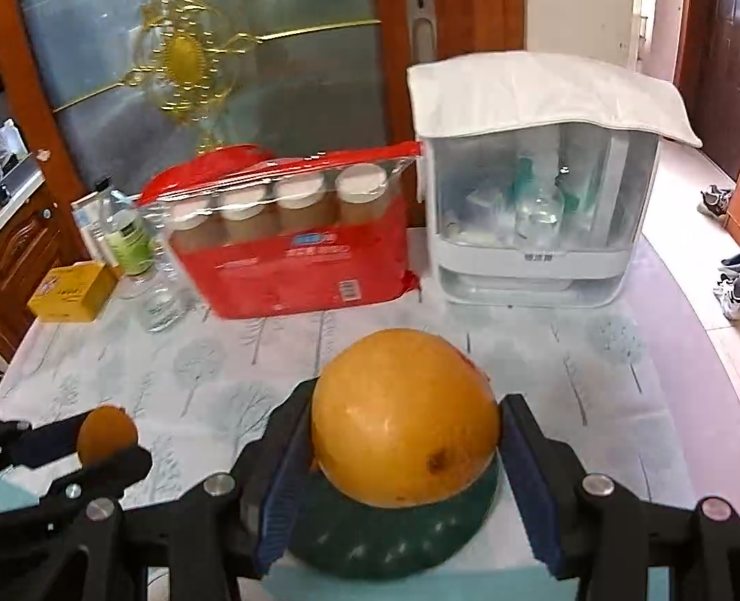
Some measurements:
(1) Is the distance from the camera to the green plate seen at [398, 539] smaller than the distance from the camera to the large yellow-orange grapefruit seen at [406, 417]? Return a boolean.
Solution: false
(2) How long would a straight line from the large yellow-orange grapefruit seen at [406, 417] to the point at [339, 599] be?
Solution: approximately 33.1cm
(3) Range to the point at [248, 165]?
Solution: approximately 42.9cm
